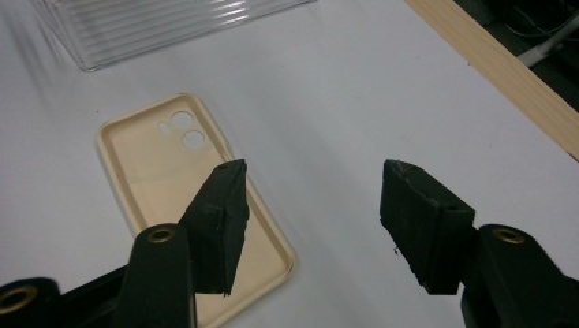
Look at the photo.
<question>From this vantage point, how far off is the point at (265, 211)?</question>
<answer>Around 21.9 centimeters.</answer>
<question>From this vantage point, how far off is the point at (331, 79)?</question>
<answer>Around 28.3 centimeters.</answer>
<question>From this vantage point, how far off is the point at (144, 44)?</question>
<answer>Around 26.7 centimeters.</answer>
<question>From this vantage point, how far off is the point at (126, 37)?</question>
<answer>Around 26.7 centimeters.</answer>
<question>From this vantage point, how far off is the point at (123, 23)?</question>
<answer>Around 27.2 centimeters.</answer>
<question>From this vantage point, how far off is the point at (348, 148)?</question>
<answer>Around 25.5 centimeters.</answer>
